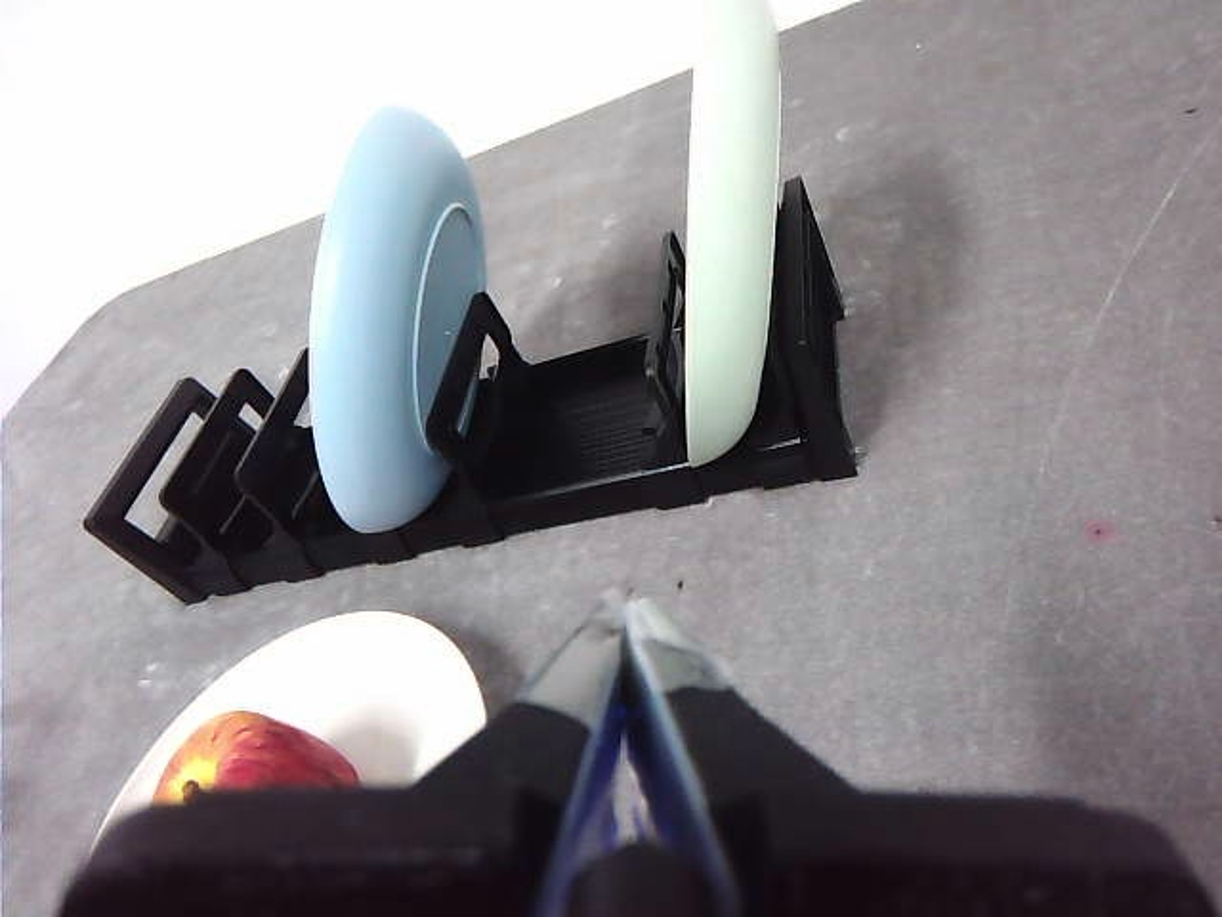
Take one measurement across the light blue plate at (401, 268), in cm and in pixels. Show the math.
Real span ~ 18.3 cm
Edge pixels: (350, 527), (431, 122)
Apparent span = sqrt((431 - 350)**2 + (527 - 122)**2) = 413 px
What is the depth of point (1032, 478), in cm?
33.2
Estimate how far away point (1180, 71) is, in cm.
45.5
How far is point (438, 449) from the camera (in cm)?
40.0
